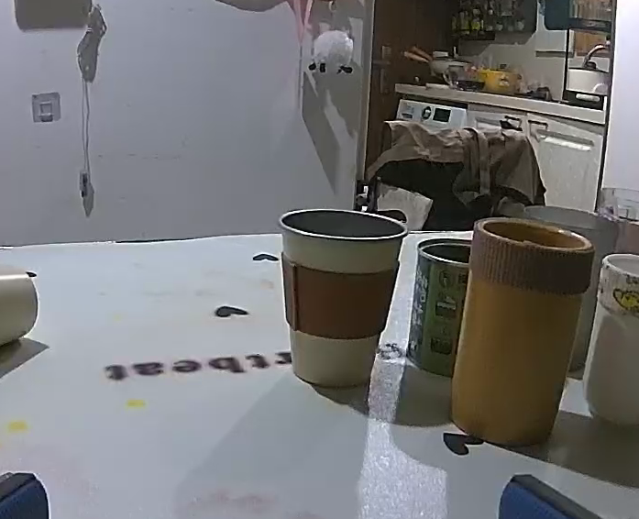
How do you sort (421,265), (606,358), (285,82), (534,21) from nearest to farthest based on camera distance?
(606,358), (421,265), (285,82), (534,21)

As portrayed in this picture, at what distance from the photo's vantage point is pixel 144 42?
4.136ft

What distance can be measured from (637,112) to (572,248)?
6.273 ft

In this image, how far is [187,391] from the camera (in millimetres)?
420

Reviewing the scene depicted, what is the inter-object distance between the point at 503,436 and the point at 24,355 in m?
0.327

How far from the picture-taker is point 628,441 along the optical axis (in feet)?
1.271

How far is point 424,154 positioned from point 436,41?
244.2 centimetres

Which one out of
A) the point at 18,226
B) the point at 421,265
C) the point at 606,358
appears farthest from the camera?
the point at 18,226

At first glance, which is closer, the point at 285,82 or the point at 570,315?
the point at 570,315

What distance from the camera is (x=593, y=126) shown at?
219.4cm

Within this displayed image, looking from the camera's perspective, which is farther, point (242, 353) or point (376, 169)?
point (376, 169)

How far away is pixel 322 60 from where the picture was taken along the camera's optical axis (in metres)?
1.359

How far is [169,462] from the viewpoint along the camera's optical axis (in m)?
0.341

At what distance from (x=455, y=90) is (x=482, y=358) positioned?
2832 millimetres

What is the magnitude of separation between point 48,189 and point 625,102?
5.724 ft

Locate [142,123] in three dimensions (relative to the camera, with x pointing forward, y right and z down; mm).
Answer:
(1303, -344, -272)

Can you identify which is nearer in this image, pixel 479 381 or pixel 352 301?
pixel 479 381

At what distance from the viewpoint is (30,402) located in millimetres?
387

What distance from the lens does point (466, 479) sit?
34.5 cm

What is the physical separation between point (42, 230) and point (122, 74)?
13.64 inches

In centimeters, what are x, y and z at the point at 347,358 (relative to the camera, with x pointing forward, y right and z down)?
(43.6, 1.8, 6.3)

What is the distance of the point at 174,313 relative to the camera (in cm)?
55.2

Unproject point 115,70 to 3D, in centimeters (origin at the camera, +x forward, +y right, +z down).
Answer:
(125.7, -39.0, -37.3)
